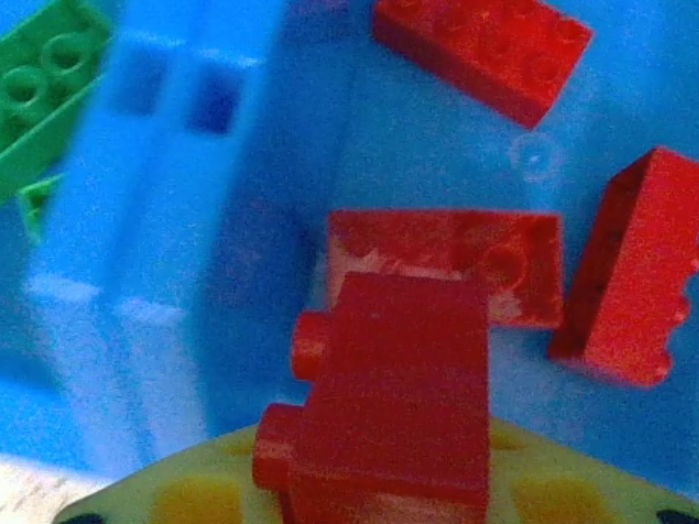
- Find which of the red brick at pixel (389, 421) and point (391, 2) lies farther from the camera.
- point (391, 2)
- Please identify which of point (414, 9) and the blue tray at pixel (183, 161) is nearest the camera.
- the blue tray at pixel (183, 161)
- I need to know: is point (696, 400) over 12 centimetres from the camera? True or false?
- true
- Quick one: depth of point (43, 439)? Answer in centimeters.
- 12.9 centimetres
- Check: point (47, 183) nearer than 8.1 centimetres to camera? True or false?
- false
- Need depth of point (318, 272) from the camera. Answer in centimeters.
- 17.9 centimetres
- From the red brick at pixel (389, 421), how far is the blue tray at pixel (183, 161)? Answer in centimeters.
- 4.5 centimetres
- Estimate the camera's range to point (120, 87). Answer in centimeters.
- 8.4 centimetres
